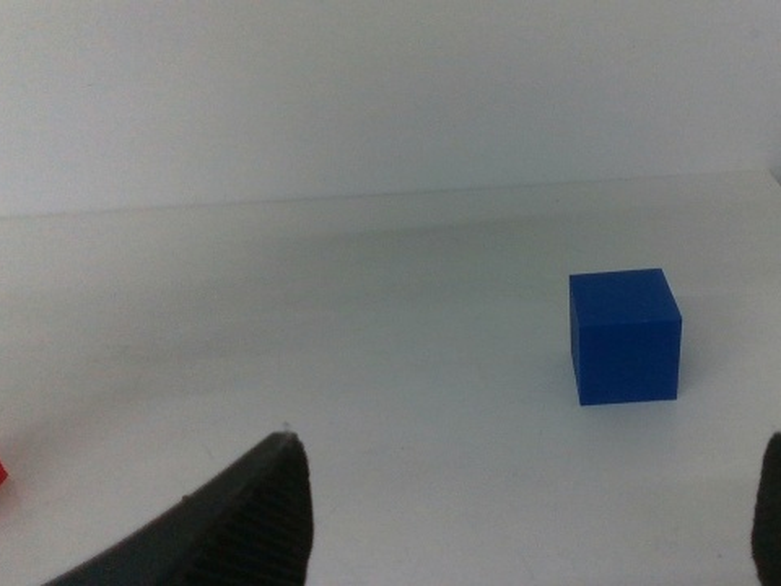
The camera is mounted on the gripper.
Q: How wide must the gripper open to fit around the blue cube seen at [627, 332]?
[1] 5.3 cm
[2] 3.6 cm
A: [1] 5.3 cm
